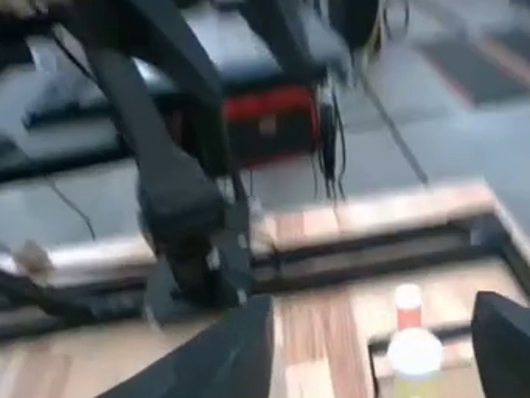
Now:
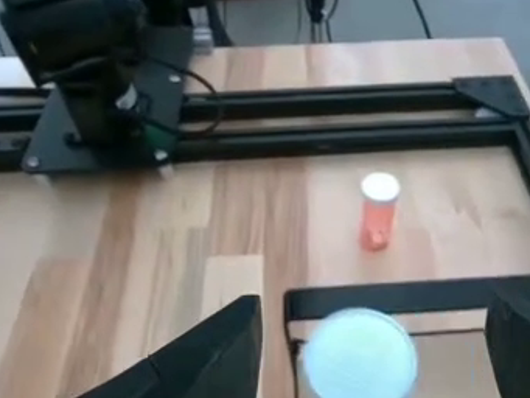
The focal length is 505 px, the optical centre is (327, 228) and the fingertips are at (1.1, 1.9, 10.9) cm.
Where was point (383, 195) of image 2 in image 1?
[409, 302]
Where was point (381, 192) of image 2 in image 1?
[408, 300]
